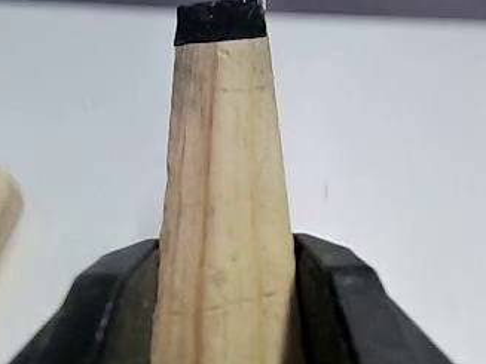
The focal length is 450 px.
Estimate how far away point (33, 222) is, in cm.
17.9
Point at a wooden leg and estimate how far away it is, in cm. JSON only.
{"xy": [217, 193], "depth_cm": 9.7}
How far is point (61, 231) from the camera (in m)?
0.17
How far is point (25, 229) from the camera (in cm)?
17.6
